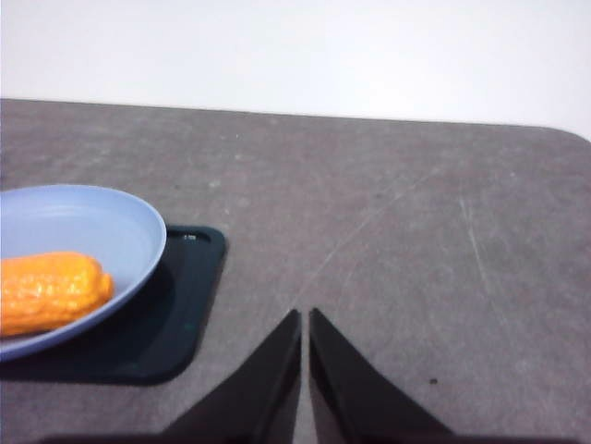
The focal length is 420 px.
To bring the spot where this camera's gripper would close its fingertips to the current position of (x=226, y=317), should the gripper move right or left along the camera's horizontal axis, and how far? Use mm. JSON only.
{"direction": "left", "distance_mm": 56}

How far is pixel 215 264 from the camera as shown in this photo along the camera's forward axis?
1.124 ft

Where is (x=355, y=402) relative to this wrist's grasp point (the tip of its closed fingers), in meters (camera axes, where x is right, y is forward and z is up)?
(0.008, -0.050, -0.002)

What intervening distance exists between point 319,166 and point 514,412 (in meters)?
0.362

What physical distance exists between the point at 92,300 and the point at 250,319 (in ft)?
0.339

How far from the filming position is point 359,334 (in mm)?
294

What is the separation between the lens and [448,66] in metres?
0.674

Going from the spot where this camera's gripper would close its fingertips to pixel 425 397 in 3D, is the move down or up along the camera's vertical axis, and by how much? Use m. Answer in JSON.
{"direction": "down", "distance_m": 0.077}

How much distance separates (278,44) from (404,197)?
0.348 metres

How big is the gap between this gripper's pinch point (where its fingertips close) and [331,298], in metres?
0.204

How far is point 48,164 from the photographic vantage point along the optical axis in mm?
499

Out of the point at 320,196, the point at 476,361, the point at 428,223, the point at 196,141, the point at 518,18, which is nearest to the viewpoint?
the point at 476,361

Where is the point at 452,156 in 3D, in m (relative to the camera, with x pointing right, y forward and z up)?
(0.215, 0.598, 0.092)

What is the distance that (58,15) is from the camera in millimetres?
643

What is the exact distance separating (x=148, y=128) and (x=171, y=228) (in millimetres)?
302

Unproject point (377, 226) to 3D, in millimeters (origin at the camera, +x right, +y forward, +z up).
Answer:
(75, 421, -6)

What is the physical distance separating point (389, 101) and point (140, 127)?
402 millimetres

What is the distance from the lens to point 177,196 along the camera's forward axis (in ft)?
1.475

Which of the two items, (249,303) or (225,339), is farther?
(249,303)

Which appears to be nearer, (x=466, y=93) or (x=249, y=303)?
(x=249, y=303)

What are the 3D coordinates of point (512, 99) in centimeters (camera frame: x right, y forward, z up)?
(35.2, 70.1, 20.3)

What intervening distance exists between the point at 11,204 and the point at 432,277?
1.215 ft

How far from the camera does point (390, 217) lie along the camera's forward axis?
0.437 m

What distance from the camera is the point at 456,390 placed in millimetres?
258

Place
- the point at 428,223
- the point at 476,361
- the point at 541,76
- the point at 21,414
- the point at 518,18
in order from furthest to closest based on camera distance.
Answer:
the point at 541,76, the point at 518,18, the point at 428,223, the point at 476,361, the point at 21,414

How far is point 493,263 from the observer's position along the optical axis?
1.238 feet

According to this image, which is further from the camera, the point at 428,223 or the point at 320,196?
the point at 320,196
